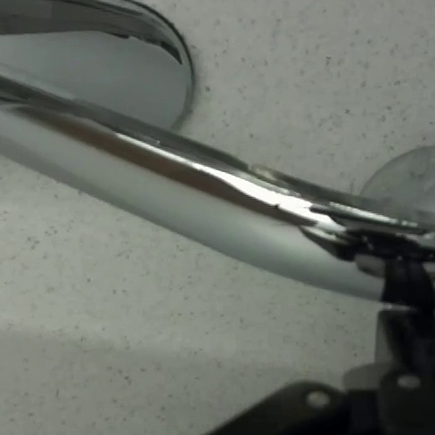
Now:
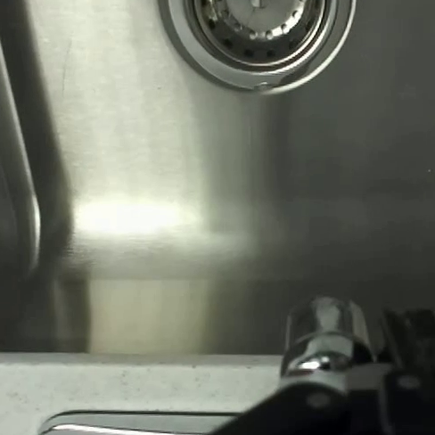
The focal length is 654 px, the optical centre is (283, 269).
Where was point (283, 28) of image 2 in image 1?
out of view
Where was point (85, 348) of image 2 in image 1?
out of view
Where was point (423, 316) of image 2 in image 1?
on the gripper
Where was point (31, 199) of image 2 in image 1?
out of view
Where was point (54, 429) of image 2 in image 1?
out of view
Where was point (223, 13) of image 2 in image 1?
out of view
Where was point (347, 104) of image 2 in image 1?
out of view
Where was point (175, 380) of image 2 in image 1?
out of view
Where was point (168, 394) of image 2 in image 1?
out of view
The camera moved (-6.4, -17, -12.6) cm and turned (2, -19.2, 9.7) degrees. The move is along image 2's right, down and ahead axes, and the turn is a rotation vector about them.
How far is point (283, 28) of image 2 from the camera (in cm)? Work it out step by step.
Match in image 1: out of view, so can't triangulate
Depth by eye ≈ 43.8 cm
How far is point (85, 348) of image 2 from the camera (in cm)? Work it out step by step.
Match in image 1: out of view, so can't triangulate
Depth by eye ≈ 39.4 cm
